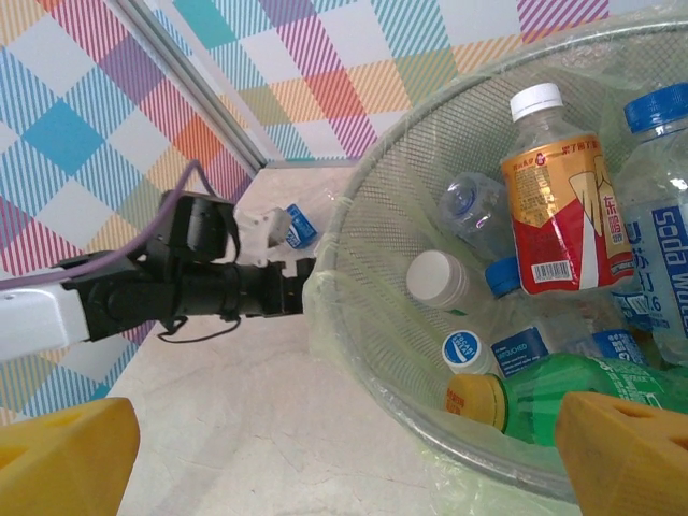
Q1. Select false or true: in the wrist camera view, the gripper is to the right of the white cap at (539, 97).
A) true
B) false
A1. B

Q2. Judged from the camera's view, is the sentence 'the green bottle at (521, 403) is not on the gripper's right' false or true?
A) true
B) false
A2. B

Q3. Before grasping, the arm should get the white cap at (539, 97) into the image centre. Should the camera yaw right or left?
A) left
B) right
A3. B

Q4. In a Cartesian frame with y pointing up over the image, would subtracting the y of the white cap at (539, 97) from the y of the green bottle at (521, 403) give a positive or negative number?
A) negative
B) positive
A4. A

